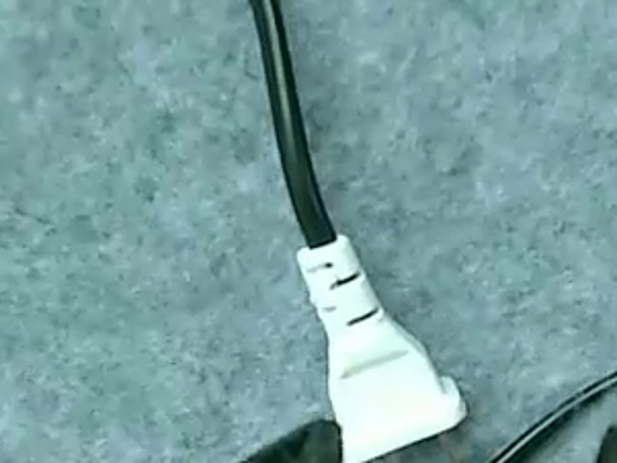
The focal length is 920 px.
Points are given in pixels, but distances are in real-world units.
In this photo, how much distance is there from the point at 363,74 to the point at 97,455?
8.6 cm

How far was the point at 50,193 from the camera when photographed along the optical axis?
0.172 m

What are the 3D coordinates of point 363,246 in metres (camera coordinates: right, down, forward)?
(0.010, 0.003, 0.170)

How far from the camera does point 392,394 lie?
16.4cm

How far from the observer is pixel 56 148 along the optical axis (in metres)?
0.170

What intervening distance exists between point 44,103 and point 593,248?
0.101 metres

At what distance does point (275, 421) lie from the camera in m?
0.175

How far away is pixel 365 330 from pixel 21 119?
0.230 ft

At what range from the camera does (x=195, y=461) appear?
177mm

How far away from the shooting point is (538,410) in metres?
0.172

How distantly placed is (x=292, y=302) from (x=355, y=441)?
28 mm

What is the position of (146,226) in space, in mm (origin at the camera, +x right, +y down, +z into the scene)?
(-29, -1, 171)

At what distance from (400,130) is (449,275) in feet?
0.093

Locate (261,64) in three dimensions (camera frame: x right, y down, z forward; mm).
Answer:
(-8, -29, 166)

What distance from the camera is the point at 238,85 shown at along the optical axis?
16.6 cm

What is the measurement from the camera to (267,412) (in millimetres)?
175

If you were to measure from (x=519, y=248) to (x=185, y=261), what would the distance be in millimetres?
61

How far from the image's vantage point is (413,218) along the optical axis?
168 millimetres
